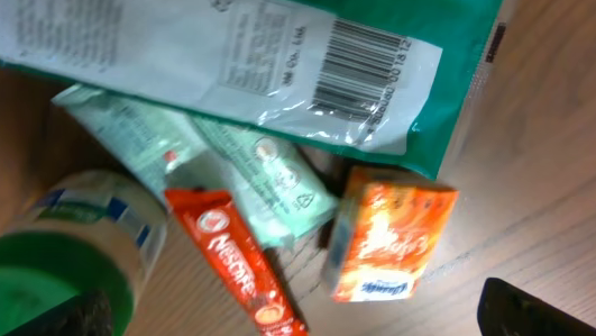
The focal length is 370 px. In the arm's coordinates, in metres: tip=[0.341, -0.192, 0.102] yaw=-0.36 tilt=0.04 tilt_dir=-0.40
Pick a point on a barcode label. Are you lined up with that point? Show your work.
Barcode label: pixel (359, 71)
Going straight down, the gripper lands at: (281, 174)
Offset right in the picture ~ 0.032 m
Offset up in the picture ~ 0.051 m
Picture right, in the arm's axes = (cos(yaw), sin(yaw)) = (cos(-0.36), sin(-0.36)) = (0.936, -0.352)
Picture up, in the arm's axes = (-sin(yaw), cos(yaw)) = (0.352, 0.936)
Move = offset right * picture right + offset up * picture up = 0.032 * (0.936, -0.352) + 0.051 * (0.352, 0.936) = (0.048, 0.036) m
New position = tip + move = (0.341, -0.192) + (0.048, 0.036) = (0.389, -0.156) m
Length of the move = sqrt(0.048**2 + 0.036**2) = 0.060 m
Lined up (within 0.02 m)? 0.060 >= 0.02, so no
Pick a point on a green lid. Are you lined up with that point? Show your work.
Green lid: pixel (35, 268)
Going straight down, the gripper lands at: (281, 174)
Offset right in the picture ~ -0.091 m
Offset up in the picture ~ -0.012 m
Picture right, in the arm's axes = (cos(yaw), sin(yaw)) = (cos(-0.36), sin(-0.36)) = (0.936, -0.352)
Picture up, in the arm's axes = (-sin(yaw), cos(yaw)) = (0.352, 0.936)
Move = offset right * picture right + offset up * picture up = -0.091 * (0.936, -0.352) + (-0.012) * (0.352, 0.936) = (-0.089, 0.021) m
New position = tip + move = (0.341, -0.192) + (-0.089, 0.021) = (0.252, -0.171) m
Length of the move = sqrt((-0.089)**2 + 0.021**2) = 0.091 m
Lined up (within 0.02 m)? 0.091 >= 0.02, so no
